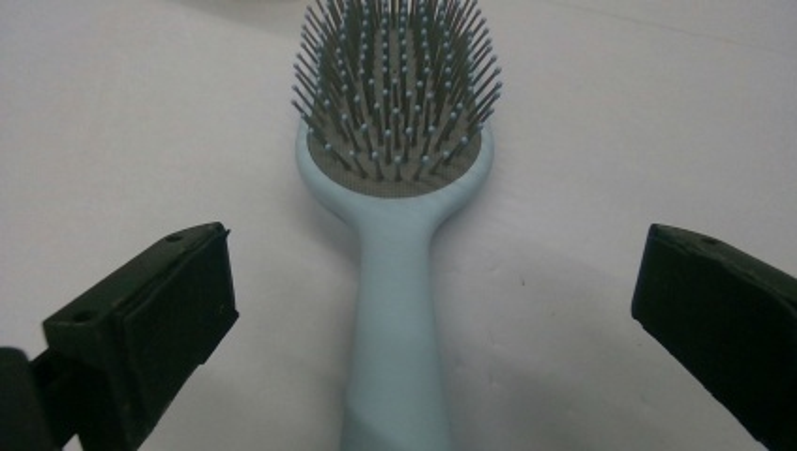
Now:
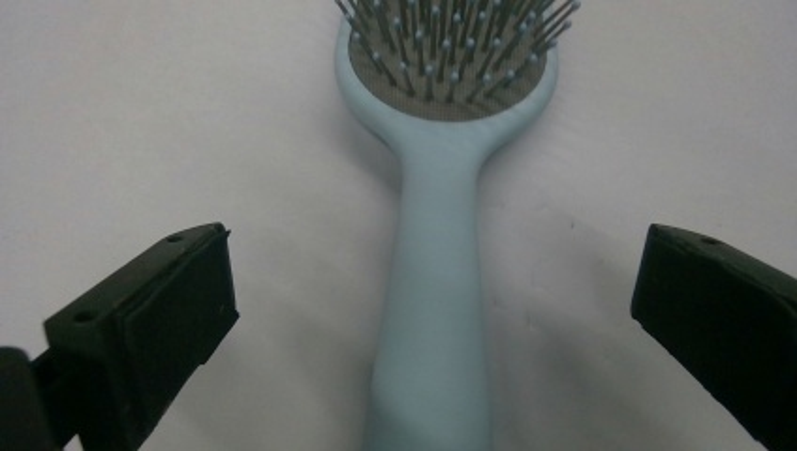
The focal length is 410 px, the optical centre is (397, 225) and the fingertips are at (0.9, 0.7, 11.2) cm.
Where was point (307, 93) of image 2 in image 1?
[272, 180]
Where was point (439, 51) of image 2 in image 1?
[384, 139]
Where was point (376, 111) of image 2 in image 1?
[334, 193]
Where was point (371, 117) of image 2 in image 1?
[330, 198]
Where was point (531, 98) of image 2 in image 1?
[471, 172]
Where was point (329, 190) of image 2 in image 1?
[295, 268]
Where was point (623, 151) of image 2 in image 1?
[563, 211]
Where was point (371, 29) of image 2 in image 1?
[326, 123]
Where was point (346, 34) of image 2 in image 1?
[305, 128]
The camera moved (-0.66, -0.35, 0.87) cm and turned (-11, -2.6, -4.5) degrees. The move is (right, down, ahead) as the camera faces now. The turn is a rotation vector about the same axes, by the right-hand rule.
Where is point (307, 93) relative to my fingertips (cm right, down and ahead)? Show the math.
Match in image 1: (272, 180)
Lens distortion: small
With the camera's turn undone = (272, 180) rotated by (11, 2.6, 4.5) degrees = (294, 89)
Shift in x = 294 - 307 = -13 px
Pixels from centre = 294 - 397 = -103 px
Depth = (focal length · move right - pixels from centre · move ahead) / shift = (410 · (-0.66) - (-103) · 0.87) / (-13) = (-270.6 - (-89.61)) / (-13) = -180.99 / (-13) = 13.9 cm
Right of the camera = (x - centre x) · depth / focal length = (307 - 397) · 13.9 / 410 = -3.1 cm
Down from the camera = (y - centre y) · depth / focal length = (93 - 225) · 13.9 / 410 = -4.5 cm
From the fingertips = (right, down, depth) - fingertips = (-3.1, -4.5, 13.9) - (0.9, 0.7, 11.2) = (-4.0, -5.2, 2.7) cm
Between the fingers? no
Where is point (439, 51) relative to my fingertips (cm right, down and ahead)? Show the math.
Match in image 1: (384, 139)
Lens distortion: small
With the camera's turn undone = (384, 139) rotated by (11, 2.6, 4.5) degrees = (413, 52)
Shift in x = 413 - 439 = -26 px
Pixels from centre = 413 - 397 = 16 px
Depth = (focal length · move right - pixels from centre · move ahead) / shift = (410 · (-0.66) - 16 · 0.87) / (-26) = (-270.6 - 13.92) / (-26) = -284.52 / (-26) = 10.9 cm
Right of the camera = (x - centre x) · depth / focal length = (439 - 397) · 10.9 / 410 = 1.1 cm
Down from the camera = (y - centre y) · depth / focal length = (51 - 225) · 10.9 / 410 = -4.6 cm
From the fingertips = (right, down, depth) - fingertips = (1.1, -4.6, 10.9) - (0.9, 0.7, 11.2) = (0.2, -5.3, -0.3) cm
Between the fingers? no
